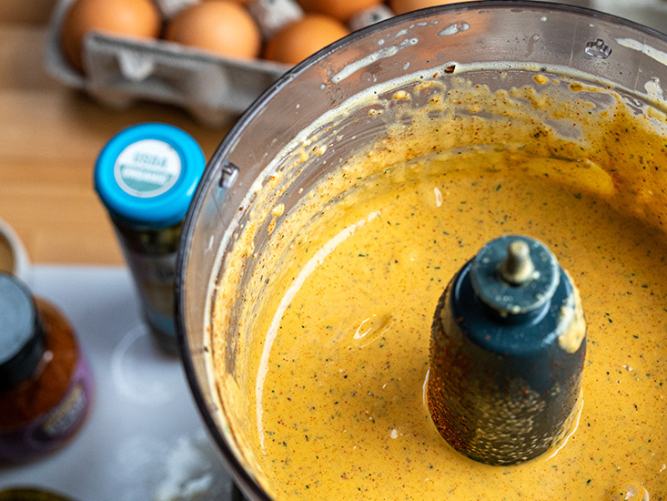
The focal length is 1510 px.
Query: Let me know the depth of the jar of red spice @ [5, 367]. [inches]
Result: 24.0
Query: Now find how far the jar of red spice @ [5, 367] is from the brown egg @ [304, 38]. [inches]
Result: 8.5
